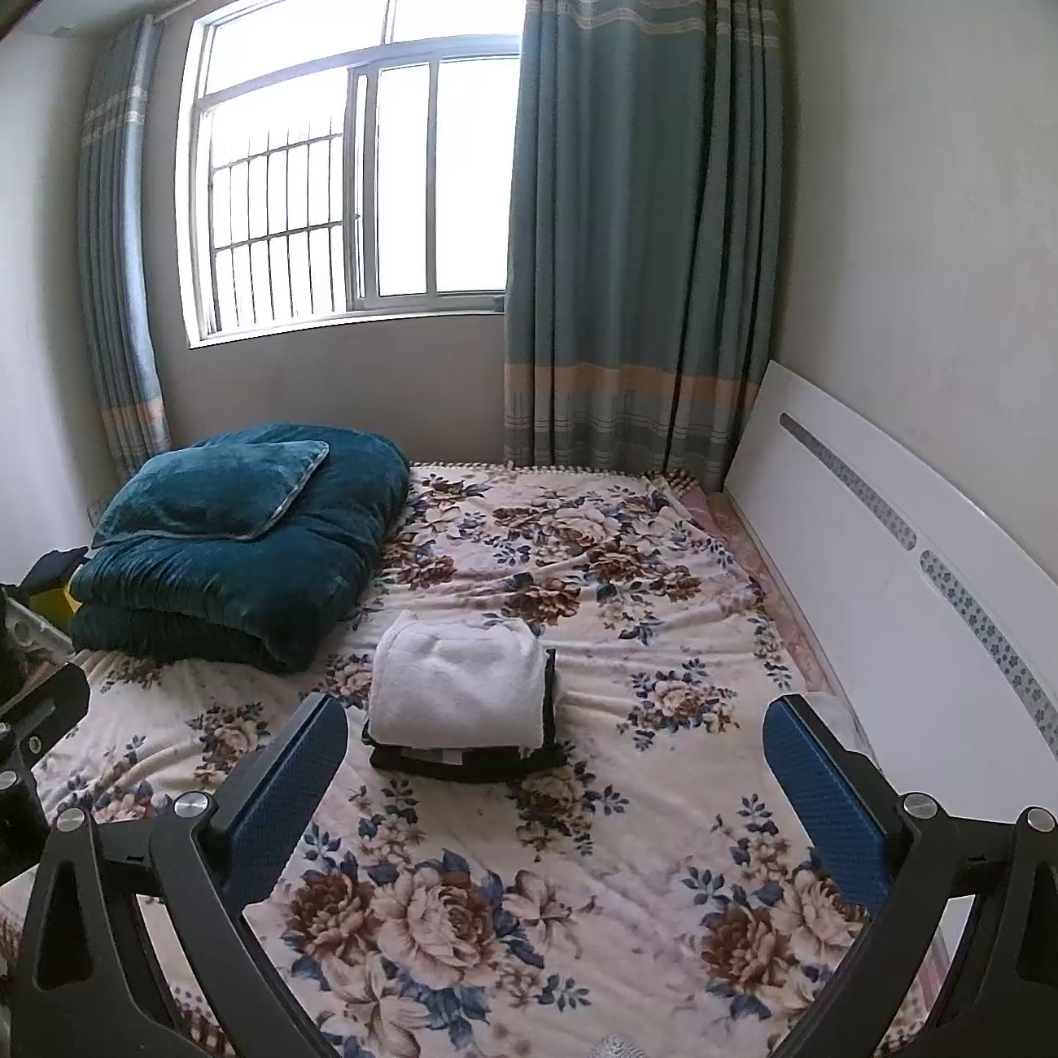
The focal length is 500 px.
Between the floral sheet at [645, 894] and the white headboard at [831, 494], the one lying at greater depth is the white headboard.
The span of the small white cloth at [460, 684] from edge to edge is 294 mm.
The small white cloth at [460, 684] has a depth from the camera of 802 mm.
